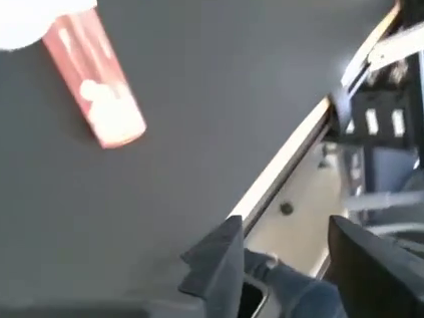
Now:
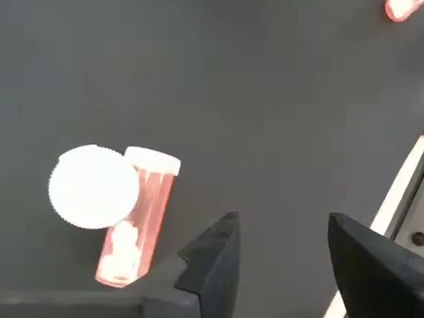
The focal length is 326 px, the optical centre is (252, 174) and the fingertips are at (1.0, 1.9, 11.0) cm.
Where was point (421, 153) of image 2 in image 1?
[319, 118]
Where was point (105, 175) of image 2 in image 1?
out of view
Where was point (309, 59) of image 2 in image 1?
out of view
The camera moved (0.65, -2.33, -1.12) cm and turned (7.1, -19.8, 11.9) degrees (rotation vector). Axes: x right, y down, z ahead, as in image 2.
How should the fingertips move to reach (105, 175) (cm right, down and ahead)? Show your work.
Match in image 1: out of view, so can't triangulate
Estimated depth ≈ 10.0 cm
Right of the camera = (x − centre x) × depth ÷ focal length = (105 − 252) × 10.0 ÷ 326 = -4.5 cm
Down from the camera = (y − centre y) × depth ÷ focal length = (175 − 174) × 10.0 ÷ 326 = 0.0 cm
From the fingertips = (right, down, depth) − fingertips = (-4.5, 0.0, 10.0) − (1.0, 1.9, 11.0) = (-5.5, -1.9, -1.0) cm
Between the fingers? no
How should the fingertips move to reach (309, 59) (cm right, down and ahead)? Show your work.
Match in image 1: out of view, so can't triangulate
Estimated depth ≈ 23.3 cm
Right of the camera = (x − centre x) × depth ÷ focal length = (309 − 252) × 23.3 ÷ 326 = 4.1 cm
Down from the camera = (y − centre y) × depth ÷ focal length = (59 − 174) × 23.3 ÷ 326 = -8.2 cm
From the fingertips = (right, down, depth) − fingertips = (4.1, -8.2, 23.3) − (1.0, 1.9, 11.0) = (3.1, -10.1, 12.3) cm
Between the fingers? no
